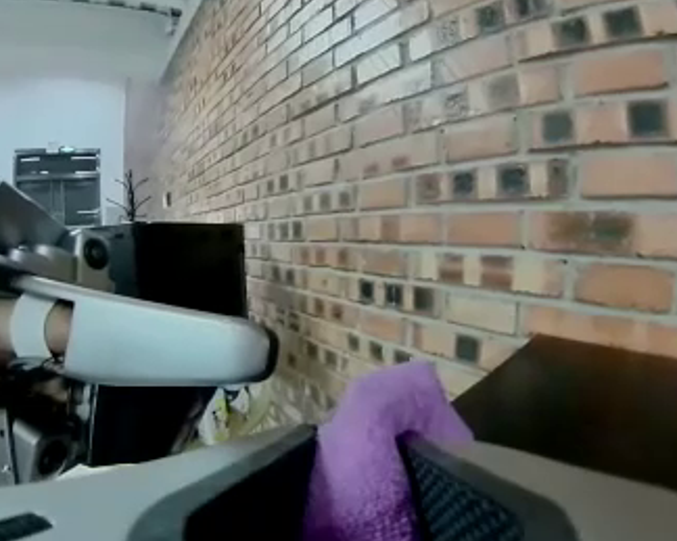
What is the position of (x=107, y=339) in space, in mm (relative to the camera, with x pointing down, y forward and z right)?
(25, 99, -84)

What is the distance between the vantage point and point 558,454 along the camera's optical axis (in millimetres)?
147

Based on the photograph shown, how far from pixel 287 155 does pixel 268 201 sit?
15.7 cm

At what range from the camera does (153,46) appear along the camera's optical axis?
74.47 inches

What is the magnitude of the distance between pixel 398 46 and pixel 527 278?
1.452 ft

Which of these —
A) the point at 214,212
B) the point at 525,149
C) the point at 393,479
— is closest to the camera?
the point at 393,479

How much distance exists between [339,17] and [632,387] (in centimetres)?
79.6

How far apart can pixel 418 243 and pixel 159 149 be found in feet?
8.184

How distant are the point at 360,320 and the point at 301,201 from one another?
0.324 m

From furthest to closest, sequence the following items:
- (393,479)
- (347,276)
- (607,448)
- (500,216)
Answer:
(347,276) > (500,216) > (607,448) > (393,479)

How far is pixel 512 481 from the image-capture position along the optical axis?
0.059m

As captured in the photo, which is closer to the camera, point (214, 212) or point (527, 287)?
point (527, 287)

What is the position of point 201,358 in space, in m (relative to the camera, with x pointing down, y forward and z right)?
(0.032, 0.107, -0.050)

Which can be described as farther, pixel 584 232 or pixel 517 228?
pixel 517 228

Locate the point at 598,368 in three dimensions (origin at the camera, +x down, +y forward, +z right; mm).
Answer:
(97, 246, 254)

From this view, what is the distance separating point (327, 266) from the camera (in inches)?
27.54

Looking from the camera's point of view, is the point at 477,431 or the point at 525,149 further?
the point at 525,149

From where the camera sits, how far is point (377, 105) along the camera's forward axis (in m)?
0.534

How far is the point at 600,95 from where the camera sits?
0.268 meters

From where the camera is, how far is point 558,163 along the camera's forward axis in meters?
0.322

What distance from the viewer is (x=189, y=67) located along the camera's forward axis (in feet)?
4.918

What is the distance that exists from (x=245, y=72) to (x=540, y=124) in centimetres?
96.8

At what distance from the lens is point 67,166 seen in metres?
2.795
